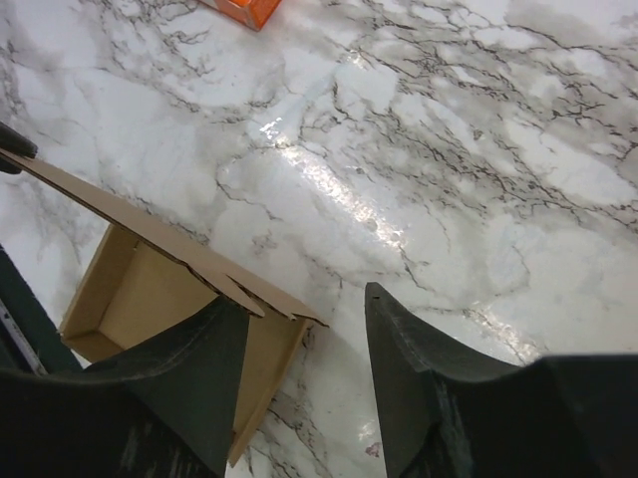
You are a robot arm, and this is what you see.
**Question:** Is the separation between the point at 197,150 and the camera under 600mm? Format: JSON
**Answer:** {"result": true}

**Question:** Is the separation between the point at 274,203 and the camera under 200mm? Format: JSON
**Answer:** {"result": false}

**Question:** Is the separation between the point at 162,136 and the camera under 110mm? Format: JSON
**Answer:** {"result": false}

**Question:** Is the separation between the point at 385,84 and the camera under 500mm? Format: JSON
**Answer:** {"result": true}

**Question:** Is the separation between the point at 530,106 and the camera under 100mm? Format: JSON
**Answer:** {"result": false}

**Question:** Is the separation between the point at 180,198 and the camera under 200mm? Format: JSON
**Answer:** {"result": false}

